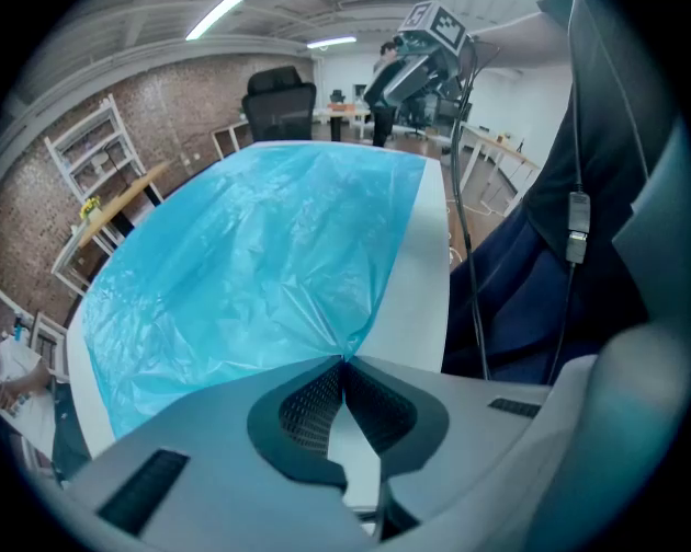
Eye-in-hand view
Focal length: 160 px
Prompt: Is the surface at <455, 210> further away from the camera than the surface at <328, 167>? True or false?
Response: true

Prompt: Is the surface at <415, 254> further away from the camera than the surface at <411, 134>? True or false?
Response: false

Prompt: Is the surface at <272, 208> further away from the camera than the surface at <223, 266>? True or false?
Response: true

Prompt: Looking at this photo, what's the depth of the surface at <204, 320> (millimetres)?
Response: 118 millimetres

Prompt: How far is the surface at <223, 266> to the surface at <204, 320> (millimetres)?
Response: 60 millimetres

